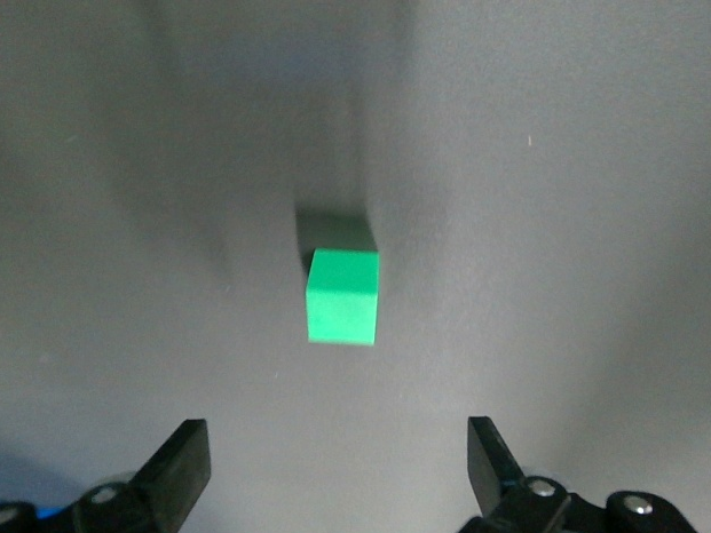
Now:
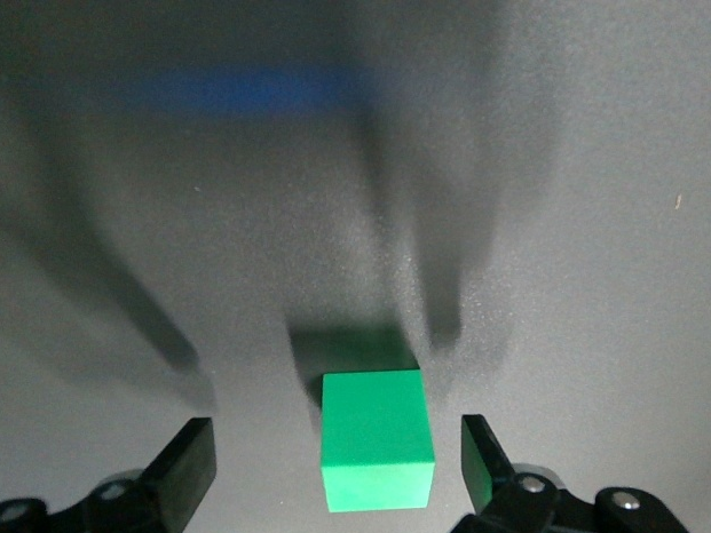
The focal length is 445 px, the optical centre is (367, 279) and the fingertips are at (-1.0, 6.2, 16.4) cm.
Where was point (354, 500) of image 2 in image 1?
[326, 328]
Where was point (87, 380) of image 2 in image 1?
[154, 239]
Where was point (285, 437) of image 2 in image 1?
[284, 307]
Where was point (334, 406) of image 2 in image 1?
[319, 264]
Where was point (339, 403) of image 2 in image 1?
[322, 263]
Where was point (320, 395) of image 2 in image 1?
[310, 262]
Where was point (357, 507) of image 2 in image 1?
[328, 336]
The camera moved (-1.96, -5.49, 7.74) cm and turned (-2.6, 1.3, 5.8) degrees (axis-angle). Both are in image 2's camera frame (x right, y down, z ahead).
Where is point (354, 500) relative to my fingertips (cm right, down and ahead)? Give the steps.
Same point in image 1: (326, 328)
Lens distortion: small
Corrected for the turn = (326, 328) rotated by (2.6, -1.3, -5.8) degrees = (320, 312)
Shift in y = 312 - 500 = -188 px
Pixels from centre = 312 - 279 = 33 px
Depth = (focal length * move down - pixels from centre * move ahead) / shift = (445 * (-5.49) - 33 * 7.74) / (-188) = (-2443.05 - 255.42) / (-188) = -2698.47 / (-188) = 14.4 cm
Right of the camera = (x - centre x) * depth / focal length = (354 - 367) * 14.4 / 445 = -0.4 cm
Down from the camera = (y - centre y) * depth / focal length = (500 - 279) * 14.4 / 445 = 7.2 cm
From the fingertips = (right, down, depth) - fingertips = (-0.4, 7.2, 14.4) - (-1.0, 6.2, 16.4) = (0.6, 1.0, -2.0) cm
Between the fingers? yes
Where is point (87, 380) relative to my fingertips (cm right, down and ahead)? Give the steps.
Same point in image 1: (154, 239)
Lens distortion: small
Corrected for the turn = (154, 239) rotated by (2.6, -1.3, -5.8) degrees = (137, 241)
Shift in y = 241 - 380 = -139 px
Pixels from centre = 241 - 279 = -38 px
Depth = (focal length * move down - pixels from centre * move ahead) / shift = (445 * (-5.49) - (-38) * 7.74) / (-139) = (-2443.05 - (-294.12)) / (-139) = -2148.93 / (-139) = 15.5 cm
Right of the camera ~ -9.9 cm
Down from the camera ~ 3.6 cm
From the fingertips = (right, down, depth) - fingertips = (-9.9, 3.6, 15.5) - (-1.0, 6.2, 16.4) = (-8.9, -2.6, -0.9) cm
Between the fingers? no
